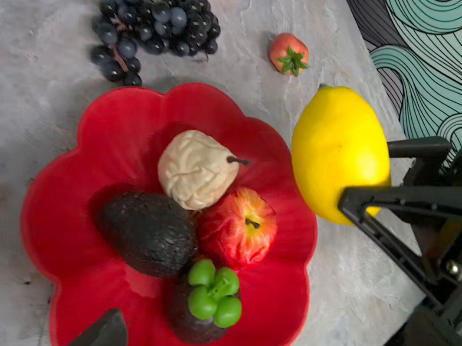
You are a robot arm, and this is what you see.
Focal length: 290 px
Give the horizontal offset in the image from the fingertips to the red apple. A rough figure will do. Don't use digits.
left: twenty-four millimetres
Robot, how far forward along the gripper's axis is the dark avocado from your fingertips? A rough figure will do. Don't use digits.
one hundred eight millimetres
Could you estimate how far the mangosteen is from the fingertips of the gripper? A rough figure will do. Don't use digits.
one hundred forty-five millimetres
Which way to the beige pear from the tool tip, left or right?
left
